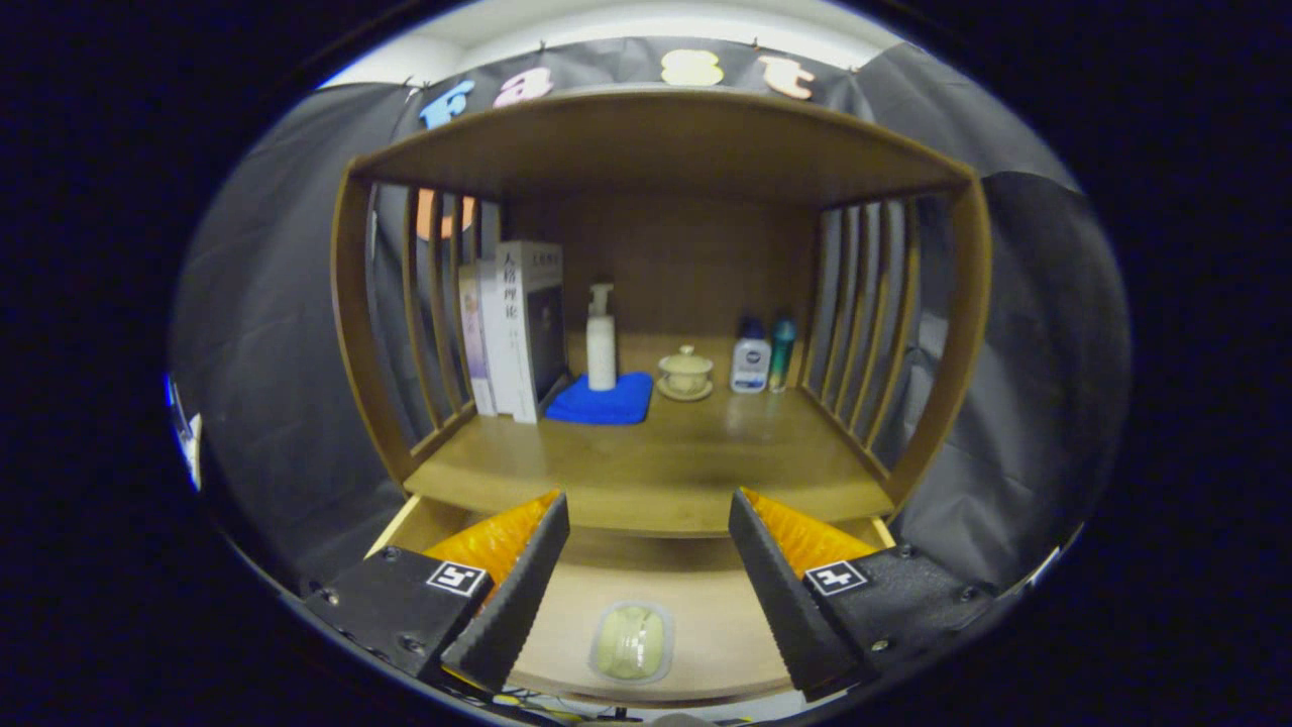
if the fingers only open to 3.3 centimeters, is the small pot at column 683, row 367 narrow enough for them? No
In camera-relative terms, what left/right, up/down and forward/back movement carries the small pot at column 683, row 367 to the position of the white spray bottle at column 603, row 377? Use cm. left 12.5, down 1.7, forward 2.7
